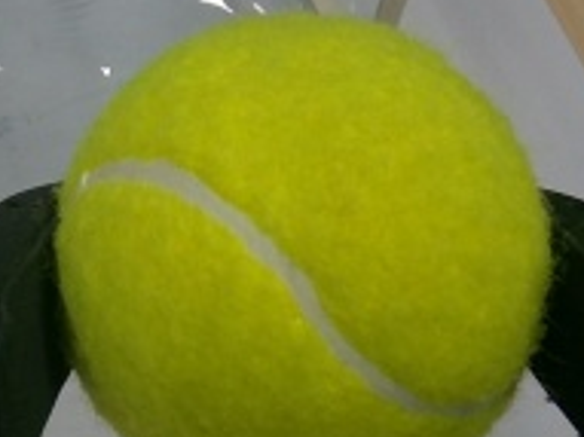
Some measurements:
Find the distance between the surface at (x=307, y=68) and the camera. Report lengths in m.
Looks like 0.075 m.

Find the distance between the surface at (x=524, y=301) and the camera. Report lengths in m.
Approximately 0.075 m.

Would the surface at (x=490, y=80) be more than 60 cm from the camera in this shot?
no

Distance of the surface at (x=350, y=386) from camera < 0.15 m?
yes

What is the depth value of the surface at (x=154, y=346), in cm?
Its depth is about 6.9 cm.

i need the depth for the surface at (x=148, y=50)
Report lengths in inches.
Roughly 11.2 in.

